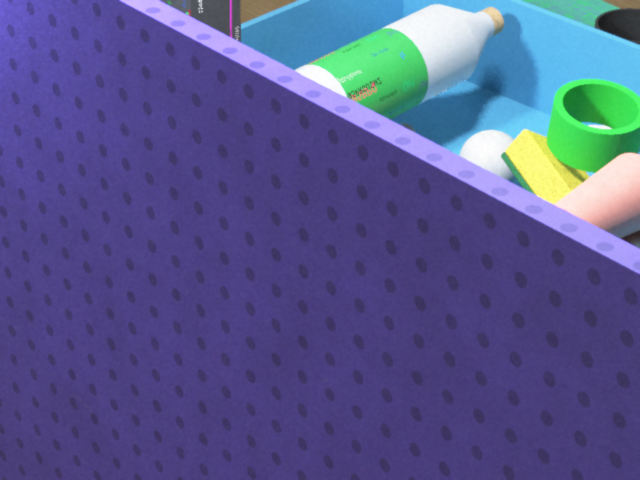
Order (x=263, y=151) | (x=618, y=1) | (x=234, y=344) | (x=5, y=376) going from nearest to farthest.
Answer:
(x=263, y=151) < (x=234, y=344) < (x=5, y=376) < (x=618, y=1)

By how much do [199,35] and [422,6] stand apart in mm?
1120

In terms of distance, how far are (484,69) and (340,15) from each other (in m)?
0.17

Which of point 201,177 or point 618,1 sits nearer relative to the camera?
point 201,177

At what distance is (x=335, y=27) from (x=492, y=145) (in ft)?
1.00

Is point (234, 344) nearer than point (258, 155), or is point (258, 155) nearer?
point (258, 155)

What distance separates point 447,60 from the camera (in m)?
2.34

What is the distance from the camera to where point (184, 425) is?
163.5cm

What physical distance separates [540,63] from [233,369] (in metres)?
1.00

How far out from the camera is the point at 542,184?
221.6 cm

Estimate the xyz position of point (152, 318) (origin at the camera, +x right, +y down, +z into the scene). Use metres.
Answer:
(-0.120, 0.056, 1.620)

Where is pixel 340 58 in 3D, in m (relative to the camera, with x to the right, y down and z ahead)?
(0.021, -0.182, 2.271)

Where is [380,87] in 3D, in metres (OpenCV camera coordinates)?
(0.061, -0.153, 2.272)

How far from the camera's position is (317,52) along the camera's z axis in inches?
98.49

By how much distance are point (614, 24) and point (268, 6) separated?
8.087 ft

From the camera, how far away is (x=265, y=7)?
4.96 m

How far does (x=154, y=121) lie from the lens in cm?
153.2

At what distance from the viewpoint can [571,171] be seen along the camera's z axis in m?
2.24

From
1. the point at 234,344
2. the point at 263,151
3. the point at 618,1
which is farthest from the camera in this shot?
the point at 618,1

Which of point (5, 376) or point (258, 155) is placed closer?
point (258, 155)

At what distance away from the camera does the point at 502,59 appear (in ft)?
8.22

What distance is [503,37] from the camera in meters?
2.49

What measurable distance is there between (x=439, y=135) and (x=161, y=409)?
859 mm
